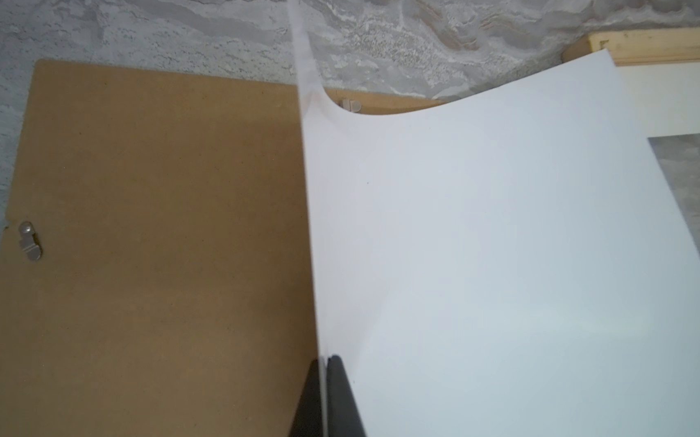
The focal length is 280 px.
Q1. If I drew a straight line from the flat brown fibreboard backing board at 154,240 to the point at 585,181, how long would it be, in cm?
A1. 26.7

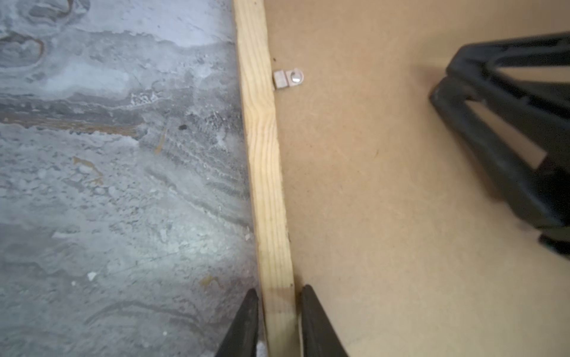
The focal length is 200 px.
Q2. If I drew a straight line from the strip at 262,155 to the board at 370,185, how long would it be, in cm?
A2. 5.8

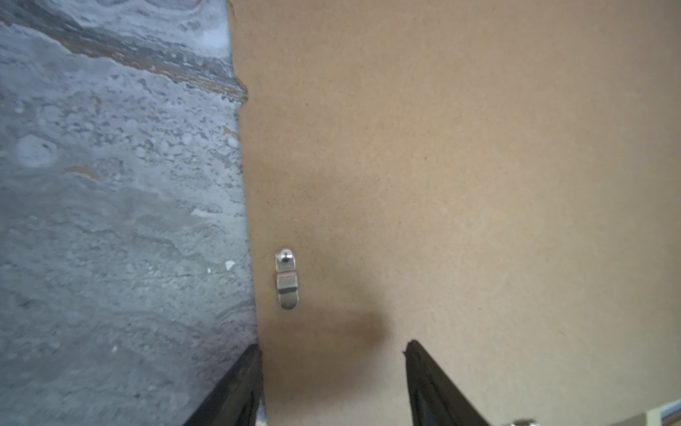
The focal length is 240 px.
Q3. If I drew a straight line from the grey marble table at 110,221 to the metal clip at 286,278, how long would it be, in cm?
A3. 6.6

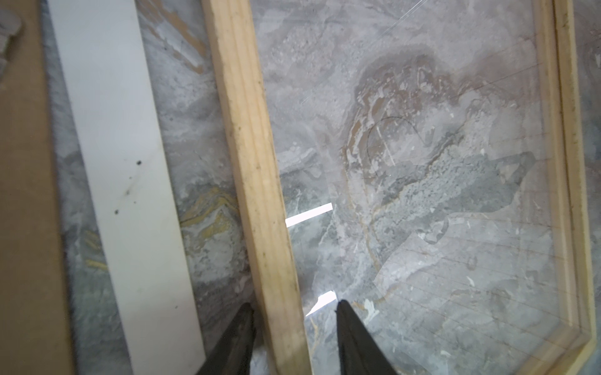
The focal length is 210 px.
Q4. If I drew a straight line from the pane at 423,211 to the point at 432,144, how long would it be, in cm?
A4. 4.5

